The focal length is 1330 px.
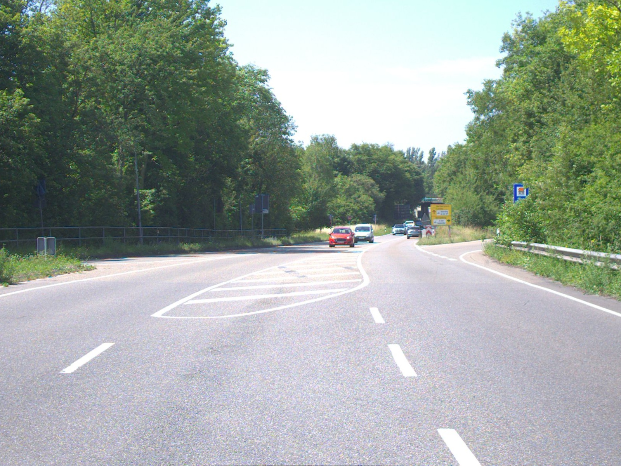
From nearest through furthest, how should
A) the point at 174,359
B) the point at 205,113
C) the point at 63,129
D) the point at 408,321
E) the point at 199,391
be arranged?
the point at 199,391 → the point at 174,359 → the point at 408,321 → the point at 63,129 → the point at 205,113

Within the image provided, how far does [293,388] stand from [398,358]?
105 inches

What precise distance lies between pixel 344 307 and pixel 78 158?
139ft

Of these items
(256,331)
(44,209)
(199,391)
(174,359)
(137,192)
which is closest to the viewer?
(199,391)

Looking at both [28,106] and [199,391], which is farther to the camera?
[28,106]

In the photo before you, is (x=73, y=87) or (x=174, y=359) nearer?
(x=174, y=359)

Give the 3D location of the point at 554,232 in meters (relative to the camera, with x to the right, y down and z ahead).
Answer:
(7.31, 0.00, 39.91)

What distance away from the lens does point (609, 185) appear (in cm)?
3524

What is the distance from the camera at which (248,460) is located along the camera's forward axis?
804 centimetres

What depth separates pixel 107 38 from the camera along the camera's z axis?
6562cm

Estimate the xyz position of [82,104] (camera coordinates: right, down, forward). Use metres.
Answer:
(-11.18, -6.24, 64.93)

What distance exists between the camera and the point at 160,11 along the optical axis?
69870 mm

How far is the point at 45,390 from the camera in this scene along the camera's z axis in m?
11.0

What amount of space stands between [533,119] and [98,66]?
22730mm

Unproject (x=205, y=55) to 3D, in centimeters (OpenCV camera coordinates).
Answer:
(-556, -930, 7017)

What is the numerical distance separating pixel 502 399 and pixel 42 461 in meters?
4.22

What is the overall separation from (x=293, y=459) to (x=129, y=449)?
1.09 m

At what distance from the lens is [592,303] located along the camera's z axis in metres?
22.5

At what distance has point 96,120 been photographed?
64.0m

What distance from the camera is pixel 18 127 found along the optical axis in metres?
56.6

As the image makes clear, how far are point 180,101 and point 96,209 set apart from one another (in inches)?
335

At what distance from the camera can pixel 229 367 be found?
12.8m

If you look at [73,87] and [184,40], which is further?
[184,40]
